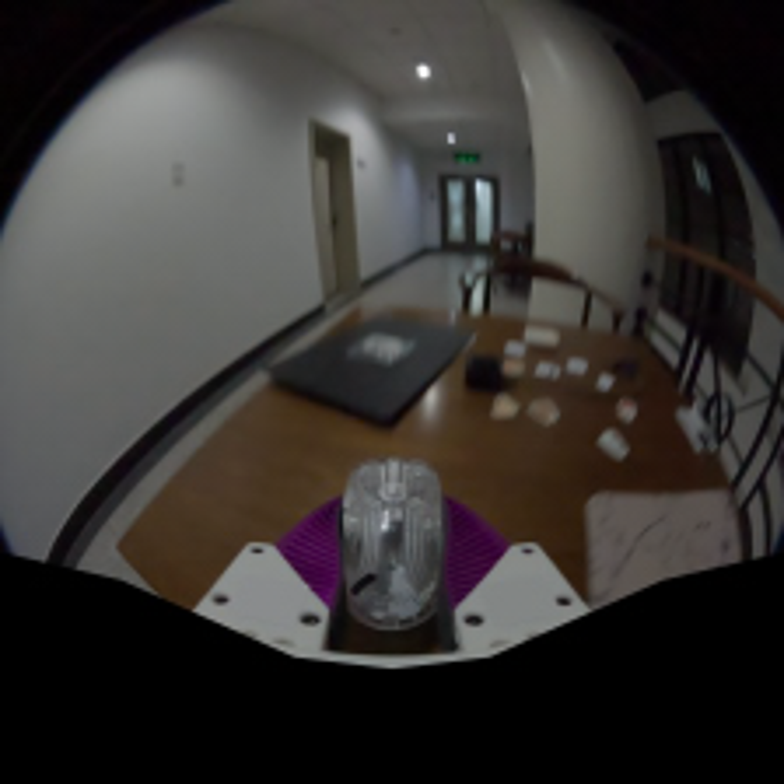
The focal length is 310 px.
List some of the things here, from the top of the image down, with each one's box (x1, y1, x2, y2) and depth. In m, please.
1. wooden chair: [462, 252, 626, 332], 1.176 m
2. black laptop: [270, 318, 472, 427], 0.443 m
3. small black box: [466, 357, 504, 392], 0.395 m
4. small beige object: [500, 357, 525, 378], 0.448 m
5. small black box: [612, 360, 640, 378], 0.427 m
6. small beige object: [490, 392, 518, 420], 0.367 m
7. small beige object: [528, 399, 560, 427], 0.356 m

